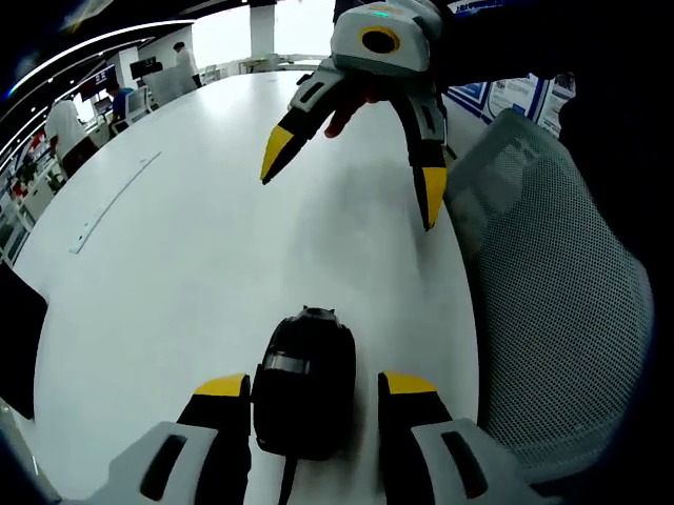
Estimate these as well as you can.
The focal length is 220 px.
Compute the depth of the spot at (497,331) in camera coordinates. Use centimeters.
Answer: about 18 centimeters
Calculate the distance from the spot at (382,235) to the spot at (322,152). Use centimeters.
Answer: about 19 centimeters
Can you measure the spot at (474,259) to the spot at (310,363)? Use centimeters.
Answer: about 26 centimeters
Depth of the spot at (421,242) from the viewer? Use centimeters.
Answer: about 24 centimeters
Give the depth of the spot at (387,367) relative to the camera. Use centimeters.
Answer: about 16 centimeters
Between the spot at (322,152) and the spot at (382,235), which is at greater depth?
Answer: the spot at (322,152)
